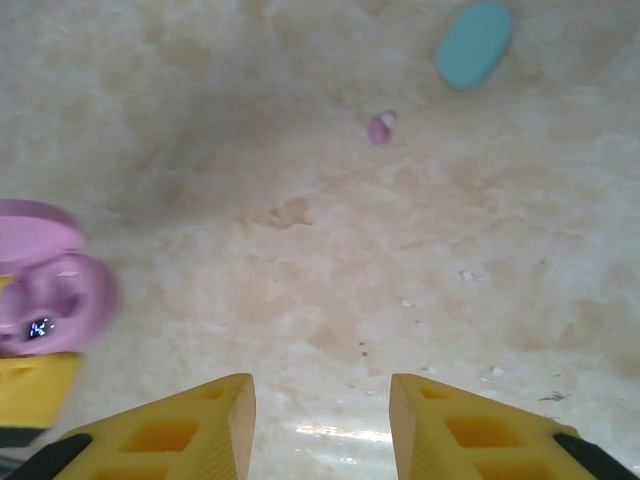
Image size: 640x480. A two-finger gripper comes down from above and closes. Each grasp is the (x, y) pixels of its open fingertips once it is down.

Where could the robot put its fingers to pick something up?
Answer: [[360, 135], [401, 132]]

